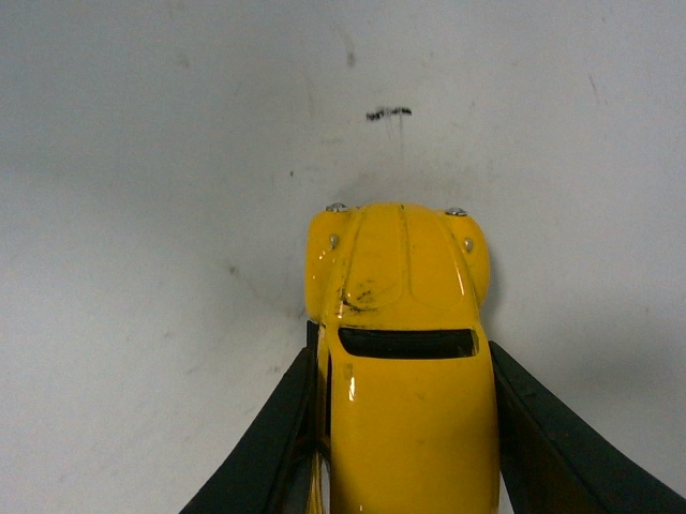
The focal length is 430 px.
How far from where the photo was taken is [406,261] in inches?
3.68

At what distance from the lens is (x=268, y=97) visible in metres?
0.13

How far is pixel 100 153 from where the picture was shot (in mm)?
120

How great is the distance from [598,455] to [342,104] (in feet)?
0.36

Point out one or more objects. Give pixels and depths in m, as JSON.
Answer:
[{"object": "small dark scuff", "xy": [388, 112], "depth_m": 0.131}, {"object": "yellow beetle toy car", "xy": [402, 278], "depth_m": 0.092}]

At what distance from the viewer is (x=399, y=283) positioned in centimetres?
9.1

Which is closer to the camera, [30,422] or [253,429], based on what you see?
[253,429]

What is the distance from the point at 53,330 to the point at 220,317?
1.73 inches

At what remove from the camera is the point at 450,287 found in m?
0.09

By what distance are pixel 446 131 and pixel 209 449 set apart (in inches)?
4.47

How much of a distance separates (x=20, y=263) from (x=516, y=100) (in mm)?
153

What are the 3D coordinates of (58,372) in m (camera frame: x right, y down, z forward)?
(-0.075, 0.029, 0.111)

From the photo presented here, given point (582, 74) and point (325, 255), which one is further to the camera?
point (582, 74)

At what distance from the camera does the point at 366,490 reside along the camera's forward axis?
2.96 inches

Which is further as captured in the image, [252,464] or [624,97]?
[624,97]

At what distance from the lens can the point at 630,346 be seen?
128 mm

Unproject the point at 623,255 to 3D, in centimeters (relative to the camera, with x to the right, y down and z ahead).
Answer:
(8.7, -0.2, 13.2)

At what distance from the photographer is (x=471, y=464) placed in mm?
78
